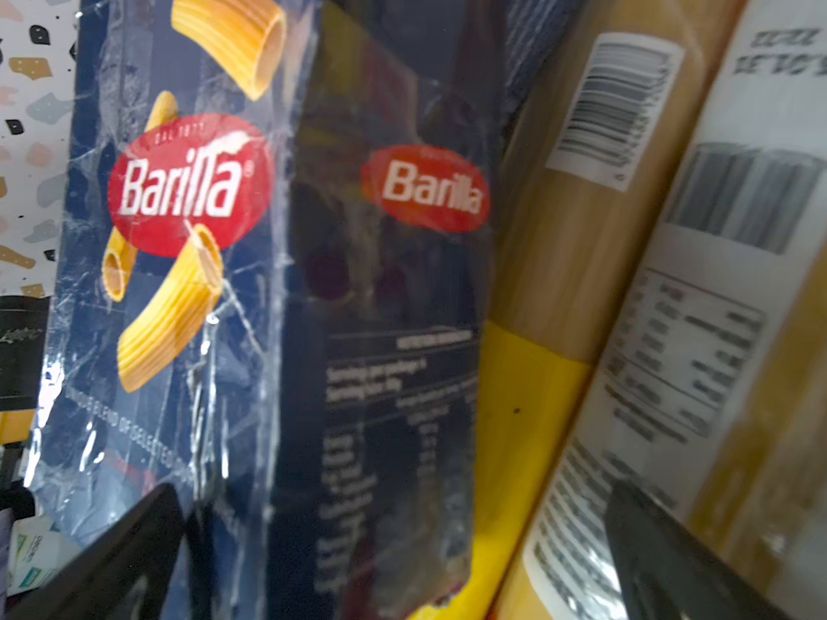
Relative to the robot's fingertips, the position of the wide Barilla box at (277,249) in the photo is higher.
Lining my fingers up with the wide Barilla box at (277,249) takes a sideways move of 2 centimetres left.
